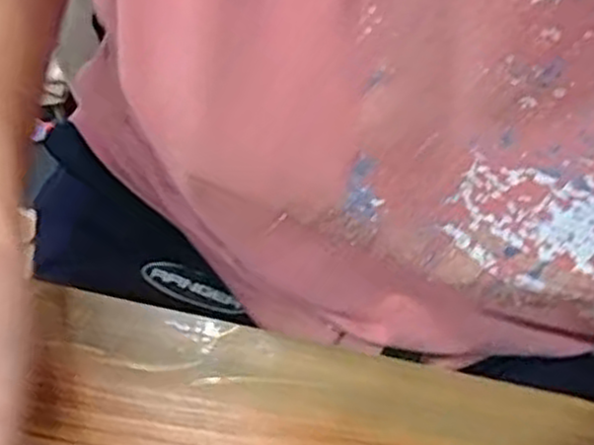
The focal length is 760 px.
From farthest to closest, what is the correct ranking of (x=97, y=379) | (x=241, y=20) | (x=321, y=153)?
(x=97, y=379) > (x=321, y=153) > (x=241, y=20)

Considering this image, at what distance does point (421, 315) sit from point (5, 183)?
8.16 inches

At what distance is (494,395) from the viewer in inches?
13.48

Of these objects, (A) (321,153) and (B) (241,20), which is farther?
(A) (321,153)

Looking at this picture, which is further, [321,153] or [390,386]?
[390,386]

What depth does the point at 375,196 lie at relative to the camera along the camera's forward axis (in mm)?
260

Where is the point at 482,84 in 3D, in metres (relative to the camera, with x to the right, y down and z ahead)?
(0.052, -0.038, 0.231)

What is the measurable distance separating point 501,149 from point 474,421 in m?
0.141

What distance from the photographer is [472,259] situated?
0.917 feet

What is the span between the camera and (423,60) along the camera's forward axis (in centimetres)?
22.8

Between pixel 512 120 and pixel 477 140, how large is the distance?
13 millimetres

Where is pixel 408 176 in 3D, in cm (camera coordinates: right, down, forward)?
(3.6, -1.4, 25.5)

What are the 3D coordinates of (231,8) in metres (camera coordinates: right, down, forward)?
(-0.018, -0.057, 0.216)

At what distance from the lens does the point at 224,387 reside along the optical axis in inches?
13.22

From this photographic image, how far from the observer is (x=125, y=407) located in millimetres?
329

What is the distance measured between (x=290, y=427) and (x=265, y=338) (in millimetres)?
42

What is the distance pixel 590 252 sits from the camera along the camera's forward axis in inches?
10.13

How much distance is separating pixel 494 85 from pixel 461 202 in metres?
0.049

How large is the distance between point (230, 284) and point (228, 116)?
21.0cm

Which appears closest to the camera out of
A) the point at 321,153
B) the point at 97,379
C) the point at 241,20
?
the point at 241,20

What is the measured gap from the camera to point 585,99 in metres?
0.227

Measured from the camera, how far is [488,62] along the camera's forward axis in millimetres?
224
